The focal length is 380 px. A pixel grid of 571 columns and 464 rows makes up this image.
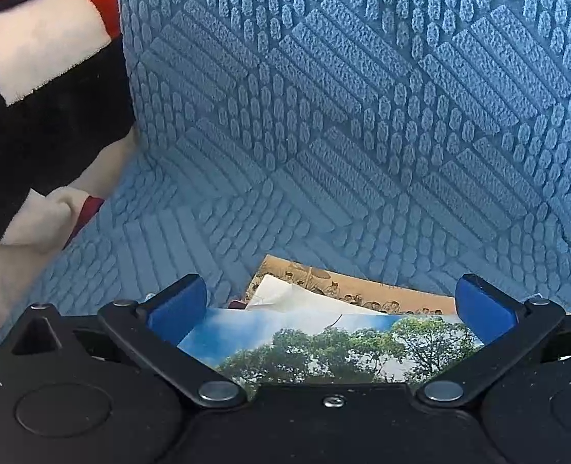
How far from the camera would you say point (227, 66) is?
0.231 m

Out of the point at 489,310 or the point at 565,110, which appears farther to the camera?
the point at 565,110

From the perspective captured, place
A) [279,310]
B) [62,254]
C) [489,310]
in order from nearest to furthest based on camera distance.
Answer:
[489,310] < [279,310] < [62,254]

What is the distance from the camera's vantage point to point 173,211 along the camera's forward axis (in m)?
0.256

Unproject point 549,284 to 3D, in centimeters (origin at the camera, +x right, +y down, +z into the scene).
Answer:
(15.1, 3.5, 18.4)

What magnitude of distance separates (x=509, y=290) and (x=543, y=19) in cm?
15.0

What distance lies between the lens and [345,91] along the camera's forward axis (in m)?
0.214

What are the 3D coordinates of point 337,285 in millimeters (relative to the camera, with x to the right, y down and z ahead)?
(27, 29, 205)

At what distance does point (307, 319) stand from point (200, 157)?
0.168 meters

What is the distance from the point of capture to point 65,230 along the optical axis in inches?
9.82

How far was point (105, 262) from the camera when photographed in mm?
229

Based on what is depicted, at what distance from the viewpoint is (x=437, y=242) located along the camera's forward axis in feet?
0.728

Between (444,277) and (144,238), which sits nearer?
(444,277)

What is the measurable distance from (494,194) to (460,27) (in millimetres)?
105

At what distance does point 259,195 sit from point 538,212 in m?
0.186

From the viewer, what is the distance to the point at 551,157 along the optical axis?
18.3 centimetres

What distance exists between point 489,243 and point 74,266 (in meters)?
0.266

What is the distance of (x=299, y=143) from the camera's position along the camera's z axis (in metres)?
0.248

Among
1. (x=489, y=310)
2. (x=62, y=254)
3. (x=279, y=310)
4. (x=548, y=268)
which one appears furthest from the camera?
(x=62, y=254)

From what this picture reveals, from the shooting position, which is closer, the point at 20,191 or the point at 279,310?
the point at 279,310

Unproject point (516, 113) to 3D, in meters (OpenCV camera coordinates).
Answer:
(0.129, -0.065, 0.180)

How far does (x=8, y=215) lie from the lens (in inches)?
8.15

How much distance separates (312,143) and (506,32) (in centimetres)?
13.8
